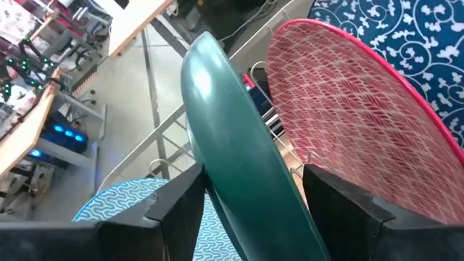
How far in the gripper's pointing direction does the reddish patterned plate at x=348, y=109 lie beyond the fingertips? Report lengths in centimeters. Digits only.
7.2
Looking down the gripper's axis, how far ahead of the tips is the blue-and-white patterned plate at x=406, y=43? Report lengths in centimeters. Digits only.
8.1
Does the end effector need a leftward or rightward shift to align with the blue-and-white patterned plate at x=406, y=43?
right
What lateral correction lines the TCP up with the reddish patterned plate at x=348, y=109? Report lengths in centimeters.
7.4 to the right
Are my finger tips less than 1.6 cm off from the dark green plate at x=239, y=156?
no
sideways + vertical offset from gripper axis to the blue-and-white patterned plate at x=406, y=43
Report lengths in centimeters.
11.2 to the right, then 5.8 up
